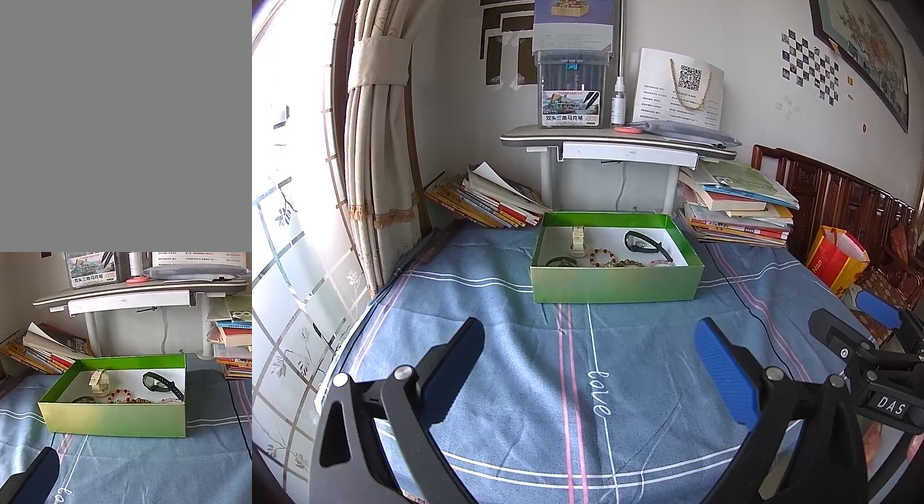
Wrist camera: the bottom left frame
the green box at (116, 417) measured width = 295 mm
distant one of the green box at (116, 417), the cream watch at (98, 382) = the cream watch
